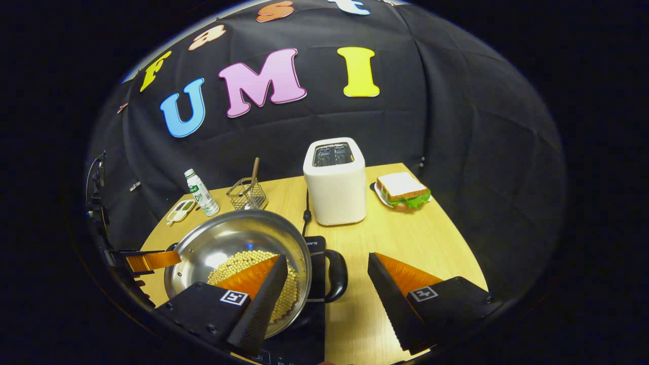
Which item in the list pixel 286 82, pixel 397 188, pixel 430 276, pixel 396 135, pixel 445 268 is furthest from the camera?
pixel 396 135

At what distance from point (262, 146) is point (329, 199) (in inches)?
20.38

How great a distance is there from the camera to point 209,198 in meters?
0.470

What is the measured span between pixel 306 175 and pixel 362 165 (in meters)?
0.104

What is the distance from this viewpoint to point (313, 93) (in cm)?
55.7

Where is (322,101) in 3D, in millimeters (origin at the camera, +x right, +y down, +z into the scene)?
(-10, -398, 582)

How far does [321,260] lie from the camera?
0.239 m

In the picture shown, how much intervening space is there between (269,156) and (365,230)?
56.6 centimetres

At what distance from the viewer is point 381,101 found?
0.584 meters

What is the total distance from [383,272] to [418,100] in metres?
0.819

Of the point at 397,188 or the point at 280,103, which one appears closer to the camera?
the point at 397,188

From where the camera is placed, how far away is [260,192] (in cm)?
48.1

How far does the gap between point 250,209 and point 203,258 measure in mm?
161

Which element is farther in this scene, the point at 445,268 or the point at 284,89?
the point at 284,89

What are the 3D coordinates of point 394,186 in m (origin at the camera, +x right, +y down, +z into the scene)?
(0.168, -0.002, 0.368)

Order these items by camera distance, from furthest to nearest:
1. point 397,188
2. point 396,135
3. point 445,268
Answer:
point 396,135 → point 397,188 → point 445,268

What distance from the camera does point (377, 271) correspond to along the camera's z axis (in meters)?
0.111

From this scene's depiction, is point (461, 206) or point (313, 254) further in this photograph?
point (461, 206)

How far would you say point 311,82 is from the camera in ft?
1.741

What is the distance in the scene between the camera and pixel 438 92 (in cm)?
47.5

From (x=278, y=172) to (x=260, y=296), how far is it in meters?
0.715

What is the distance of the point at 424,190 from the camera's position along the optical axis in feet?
1.072

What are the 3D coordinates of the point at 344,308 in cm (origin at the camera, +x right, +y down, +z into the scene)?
(3.1, 22.0, 18.8)
